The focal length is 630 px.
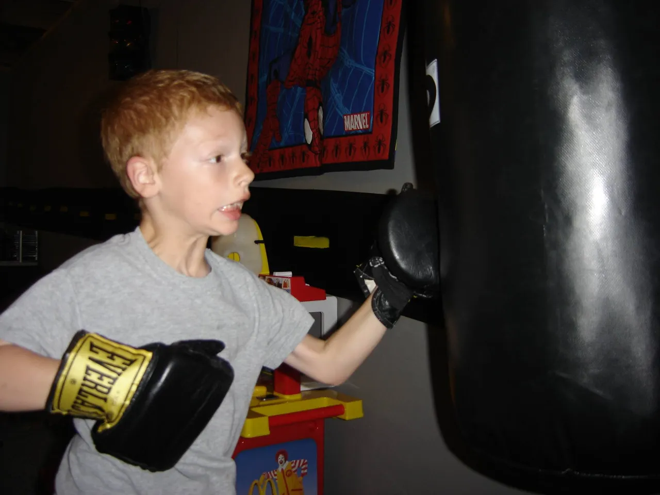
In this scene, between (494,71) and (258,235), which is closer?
(494,71)

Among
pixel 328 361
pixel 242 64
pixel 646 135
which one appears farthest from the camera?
pixel 242 64

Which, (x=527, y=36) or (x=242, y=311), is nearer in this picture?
(x=527, y=36)

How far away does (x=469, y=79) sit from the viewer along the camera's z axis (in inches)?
38.2

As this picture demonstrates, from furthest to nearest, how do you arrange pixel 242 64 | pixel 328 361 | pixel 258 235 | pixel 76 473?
pixel 242 64 → pixel 258 235 → pixel 328 361 → pixel 76 473

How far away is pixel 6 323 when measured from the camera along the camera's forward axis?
0.95 meters

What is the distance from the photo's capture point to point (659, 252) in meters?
0.88

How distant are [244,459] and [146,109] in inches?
49.4

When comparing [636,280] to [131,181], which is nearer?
[636,280]

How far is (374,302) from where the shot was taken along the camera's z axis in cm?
130

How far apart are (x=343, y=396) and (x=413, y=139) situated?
2.96 feet

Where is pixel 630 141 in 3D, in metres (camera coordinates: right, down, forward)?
(0.41, -0.15, 0.87)

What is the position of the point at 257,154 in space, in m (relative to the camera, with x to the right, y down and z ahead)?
(-0.34, -0.43, 2.94)

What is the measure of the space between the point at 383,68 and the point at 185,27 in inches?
92.0

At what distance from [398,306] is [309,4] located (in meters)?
1.63

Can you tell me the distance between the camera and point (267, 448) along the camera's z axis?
2033mm

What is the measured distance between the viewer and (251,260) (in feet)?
8.31

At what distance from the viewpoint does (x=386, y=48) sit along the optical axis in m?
2.06

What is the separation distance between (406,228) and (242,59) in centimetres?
232

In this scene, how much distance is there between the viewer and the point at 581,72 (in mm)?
876

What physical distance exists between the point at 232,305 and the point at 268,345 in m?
0.14

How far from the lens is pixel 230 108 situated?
1137mm

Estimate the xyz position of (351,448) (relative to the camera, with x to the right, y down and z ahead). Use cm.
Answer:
(8, 75, 236)
